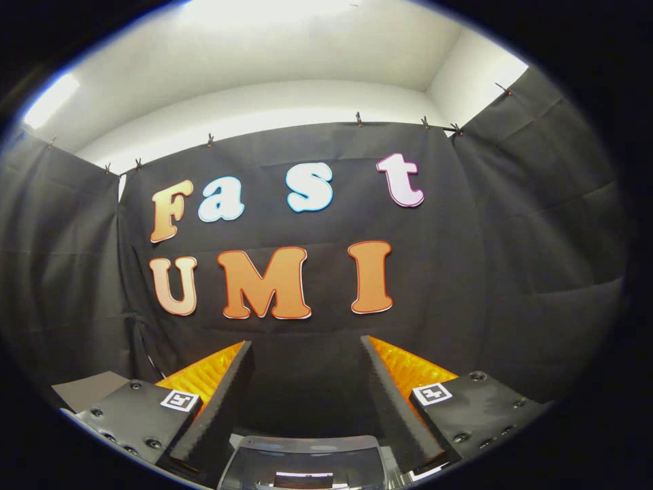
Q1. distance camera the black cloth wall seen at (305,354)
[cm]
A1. 78.4 centimeters

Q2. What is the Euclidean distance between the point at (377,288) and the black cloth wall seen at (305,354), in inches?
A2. 16.5 inches

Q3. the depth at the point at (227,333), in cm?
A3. 80.1 centimeters

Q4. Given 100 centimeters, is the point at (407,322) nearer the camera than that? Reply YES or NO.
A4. YES

